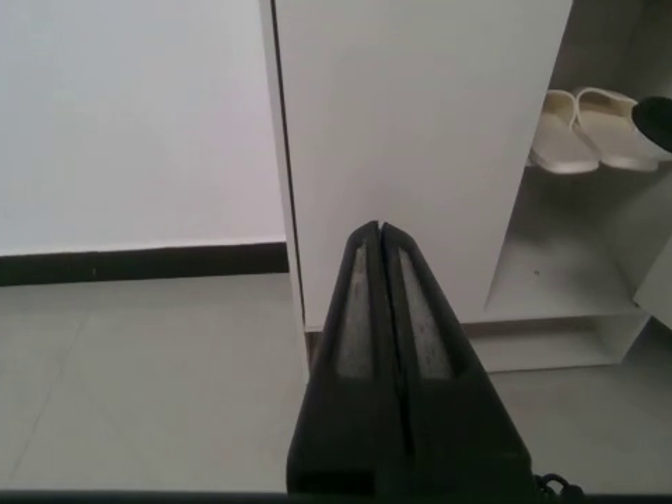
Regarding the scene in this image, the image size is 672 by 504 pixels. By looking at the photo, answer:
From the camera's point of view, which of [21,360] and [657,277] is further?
[21,360]

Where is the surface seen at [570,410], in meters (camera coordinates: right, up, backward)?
(0.348, -0.236, -0.669)

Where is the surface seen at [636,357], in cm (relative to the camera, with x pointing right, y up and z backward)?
(49.0, -17.2, -73.4)

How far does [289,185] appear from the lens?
443mm

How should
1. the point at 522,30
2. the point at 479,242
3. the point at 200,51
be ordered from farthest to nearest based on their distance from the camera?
the point at 200,51 → the point at 479,242 → the point at 522,30

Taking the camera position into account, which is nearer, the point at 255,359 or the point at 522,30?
the point at 522,30

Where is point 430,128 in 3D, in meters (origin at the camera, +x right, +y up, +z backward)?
(0.088, 0.115, -0.427)

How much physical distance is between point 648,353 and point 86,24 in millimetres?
968

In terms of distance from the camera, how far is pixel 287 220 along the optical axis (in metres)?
0.468

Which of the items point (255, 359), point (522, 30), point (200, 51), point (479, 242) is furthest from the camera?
point (255, 359)

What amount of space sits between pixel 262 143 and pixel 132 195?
240 millimetres

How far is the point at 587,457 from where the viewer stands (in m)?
0.622

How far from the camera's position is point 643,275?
0.633 m

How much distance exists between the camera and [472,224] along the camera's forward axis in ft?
1.658

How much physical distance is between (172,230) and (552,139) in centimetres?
61.5

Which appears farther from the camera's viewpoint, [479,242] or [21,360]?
[21,360]

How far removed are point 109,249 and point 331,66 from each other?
61.9 cm

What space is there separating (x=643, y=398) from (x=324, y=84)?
66.8 centimetres

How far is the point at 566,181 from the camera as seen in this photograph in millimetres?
817

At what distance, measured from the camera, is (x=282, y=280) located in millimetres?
862

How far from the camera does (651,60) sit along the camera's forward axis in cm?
60.6

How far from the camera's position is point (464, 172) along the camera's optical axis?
1.513 ft

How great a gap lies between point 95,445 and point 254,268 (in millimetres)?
375
